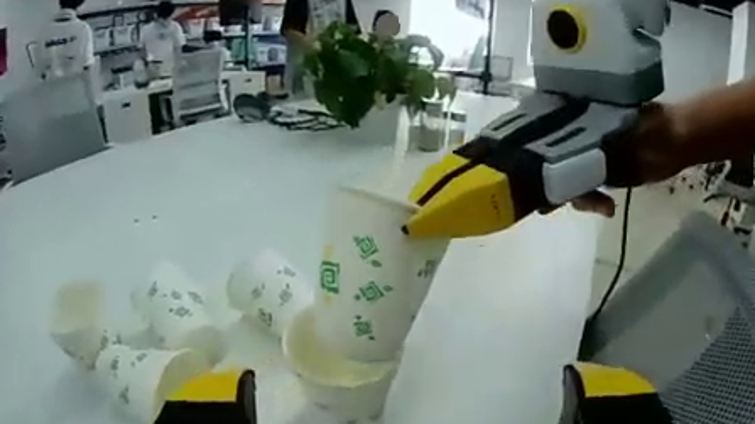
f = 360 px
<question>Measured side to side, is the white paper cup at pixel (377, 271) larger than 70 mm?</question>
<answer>no</answer>
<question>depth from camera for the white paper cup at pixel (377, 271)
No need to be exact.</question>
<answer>about 7 in</answer>
